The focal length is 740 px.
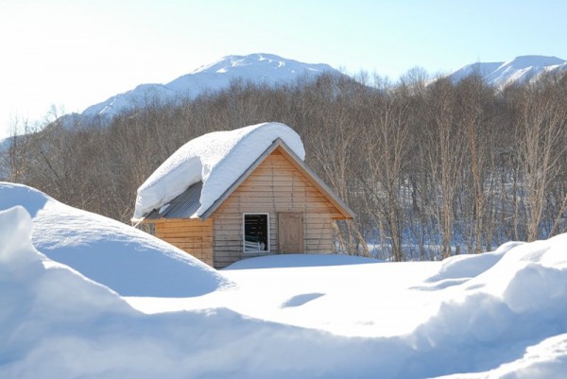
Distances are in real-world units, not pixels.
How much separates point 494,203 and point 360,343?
4537 cm

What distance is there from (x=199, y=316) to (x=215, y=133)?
21624 millimetres

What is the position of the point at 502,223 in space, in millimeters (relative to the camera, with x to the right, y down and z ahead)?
(13703, 2131, 46469)

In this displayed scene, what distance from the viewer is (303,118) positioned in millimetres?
53969

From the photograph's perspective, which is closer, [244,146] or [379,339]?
[379,339]

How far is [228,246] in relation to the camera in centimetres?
2506

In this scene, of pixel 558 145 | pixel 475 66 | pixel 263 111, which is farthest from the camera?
pixel 475 66

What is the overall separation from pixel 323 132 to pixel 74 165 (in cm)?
2029

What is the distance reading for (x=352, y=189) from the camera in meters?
48.4

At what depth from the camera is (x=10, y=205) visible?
8.66 metres

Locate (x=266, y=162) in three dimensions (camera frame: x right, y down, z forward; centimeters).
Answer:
(-58, -96, 2595)

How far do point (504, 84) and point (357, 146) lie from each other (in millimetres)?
31627

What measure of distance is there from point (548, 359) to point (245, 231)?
2171 cm

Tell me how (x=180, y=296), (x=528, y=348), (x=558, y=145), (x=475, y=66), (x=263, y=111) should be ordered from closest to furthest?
1. (x=528, y=348)
2. (x=180, y=296)
3. (x=558, y=145)
4. (x=263, y=111)
5. (x=475, y=66)

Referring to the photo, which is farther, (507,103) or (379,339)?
(507,103)

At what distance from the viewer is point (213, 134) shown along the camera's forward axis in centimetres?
2761

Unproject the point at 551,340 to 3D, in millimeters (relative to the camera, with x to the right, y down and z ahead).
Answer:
(2322, 1310, 6430)

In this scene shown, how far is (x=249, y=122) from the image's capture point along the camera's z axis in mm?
52438

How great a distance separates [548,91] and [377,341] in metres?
42.8

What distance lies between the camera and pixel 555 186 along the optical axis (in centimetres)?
4819

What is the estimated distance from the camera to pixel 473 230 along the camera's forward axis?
46.4 metres

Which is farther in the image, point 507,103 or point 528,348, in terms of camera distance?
point 507,103

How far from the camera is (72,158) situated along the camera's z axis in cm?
6072
